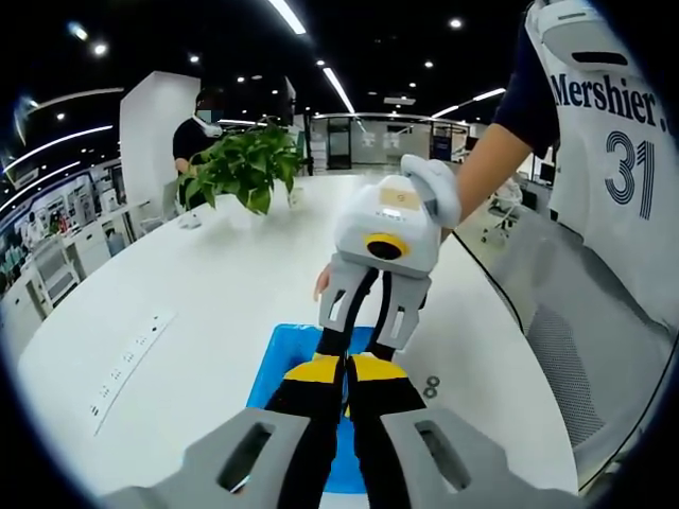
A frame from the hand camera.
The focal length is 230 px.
line length the surface at x=470, y=130 to the surface at x=382, y=119 ... 2.49 m
distance camera to the surface at x=400, y=132 ... 4.91 m
the surface at x=225, y=401 distance to camera ... 0.18 m
the surface at x=470, y=130 or the surface at x=421, y=82 nearer camera ... the surface at x=421, y=82
distance from camera to the surface at x=382, y=119 ... 4.83 m
camera proximity the surface at x=256, y=369 vs the surface at x=333, y=168 ... the surface at x=256, y=369
d(the surface at x=421, y=82, the surface at x=256, y=369) ... 5.08 m
